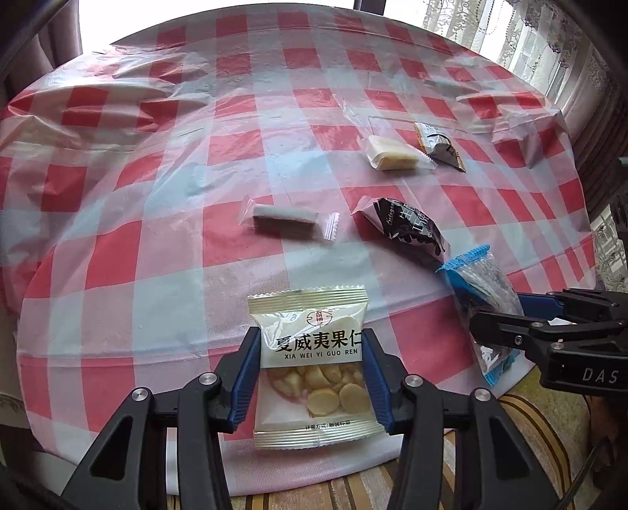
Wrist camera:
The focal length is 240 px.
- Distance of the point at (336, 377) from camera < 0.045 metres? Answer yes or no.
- No
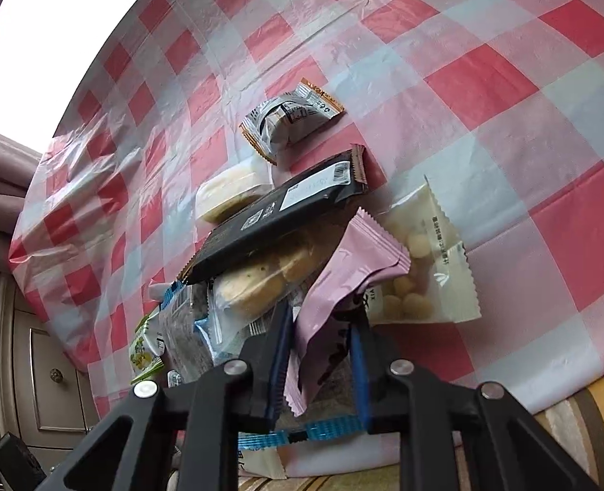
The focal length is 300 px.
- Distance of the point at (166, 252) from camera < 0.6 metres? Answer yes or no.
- Yes
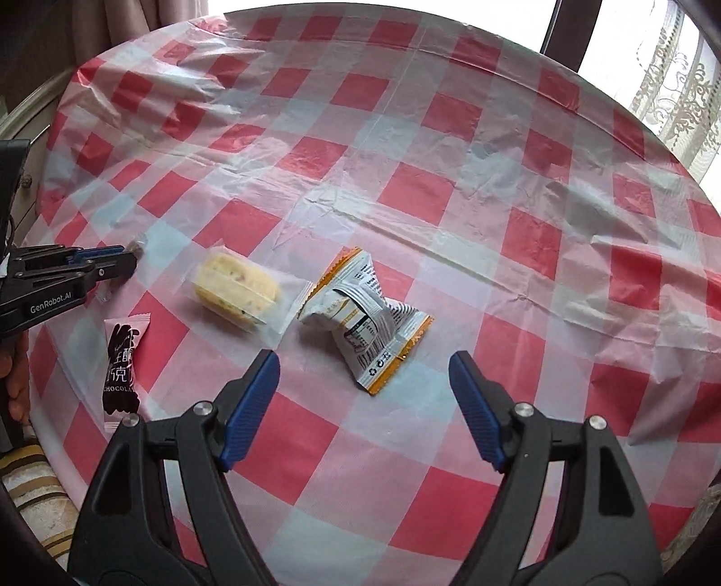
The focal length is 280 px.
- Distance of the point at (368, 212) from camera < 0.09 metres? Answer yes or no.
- No
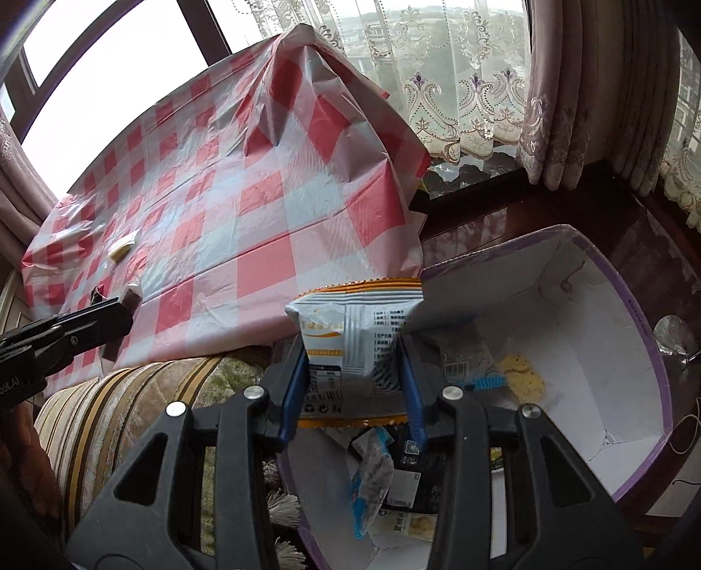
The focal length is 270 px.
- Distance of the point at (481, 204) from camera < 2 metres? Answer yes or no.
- Yes
